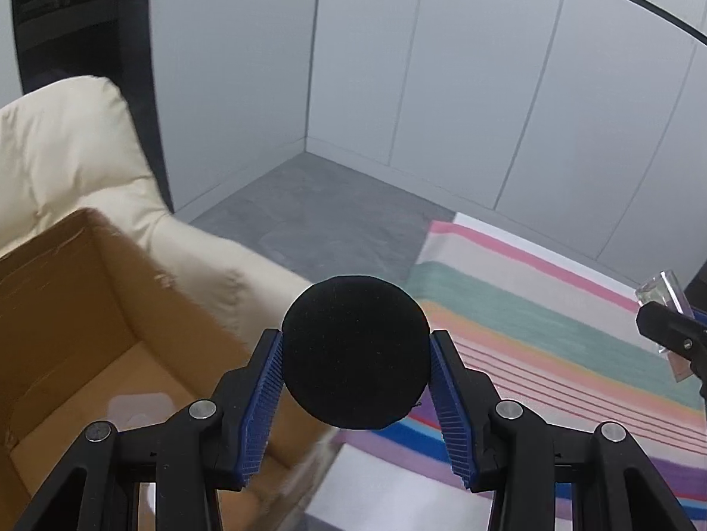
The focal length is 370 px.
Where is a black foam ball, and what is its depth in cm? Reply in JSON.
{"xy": [356, 356], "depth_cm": 11.1}
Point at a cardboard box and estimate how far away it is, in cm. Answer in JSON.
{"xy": [72, 329], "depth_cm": 31.3}
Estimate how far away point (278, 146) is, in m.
1.504
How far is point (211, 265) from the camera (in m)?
0.397
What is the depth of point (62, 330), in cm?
30.1
